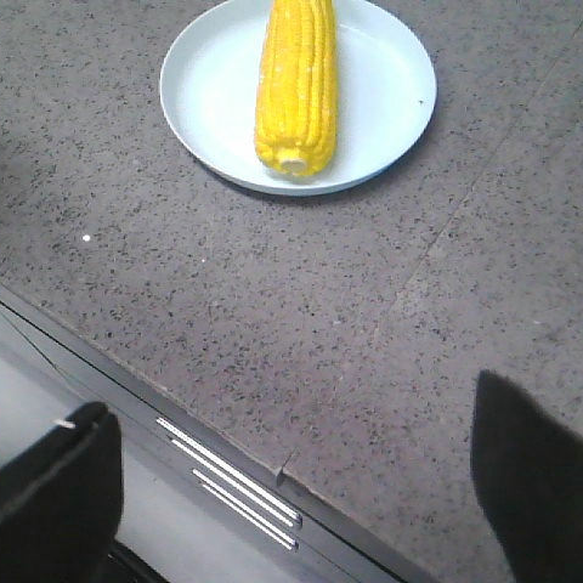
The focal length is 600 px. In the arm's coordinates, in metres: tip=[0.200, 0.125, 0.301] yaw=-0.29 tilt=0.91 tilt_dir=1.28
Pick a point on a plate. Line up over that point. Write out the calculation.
Plate: pixel (210, 69)
Where the gripper would land: (306, 561)
Gap right in the picture ≈ -0.061 m
Gap up in the picture ≈ 0.317 m
Picture right, in the arm's axes = (cos(yaw), sin(yaw)) = (cos(-0.29), sin(-0.29)) = (0.958, -0.286)
Picture up, in the arm's axes = (-sin(yaw), cos(yaw)) = (0.286, 0.958)
Move = gap right × picture right + gap up × picture up = -0.061 × (0.958, -0.286) + 0.317 × (0.286, 0.958) = (0.032, 0.321) m
New position = tip + move = (0.200, 0.125) + (0.032, 0.321) = (0.232, 0.446) m
Distance to move = √(0.032² + 0.321²) = 0.323 m
Lined up before the move (within 0.02 m)? 0.323 ≥ 0.02, so no
